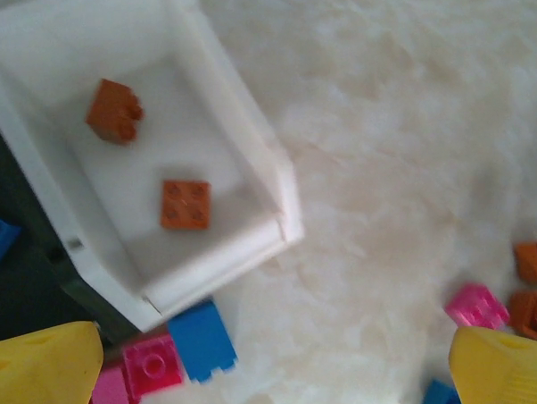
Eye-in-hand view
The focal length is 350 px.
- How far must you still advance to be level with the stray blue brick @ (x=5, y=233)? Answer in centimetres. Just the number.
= 11.7
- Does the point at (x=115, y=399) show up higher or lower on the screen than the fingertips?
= lower
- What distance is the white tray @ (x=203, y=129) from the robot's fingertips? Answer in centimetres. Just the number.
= 20.4
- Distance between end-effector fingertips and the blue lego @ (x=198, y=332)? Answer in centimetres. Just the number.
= 13.9
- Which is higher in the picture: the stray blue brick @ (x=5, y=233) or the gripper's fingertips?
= the stray blue brick @ (x=5, y=233)
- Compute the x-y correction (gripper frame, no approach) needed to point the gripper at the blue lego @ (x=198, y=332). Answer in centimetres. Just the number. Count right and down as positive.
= (-4.8, 9.0)
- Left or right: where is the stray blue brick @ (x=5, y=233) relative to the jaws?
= left
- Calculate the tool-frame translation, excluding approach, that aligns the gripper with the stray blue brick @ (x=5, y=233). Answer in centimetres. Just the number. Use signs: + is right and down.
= (-16.7, 3.3)
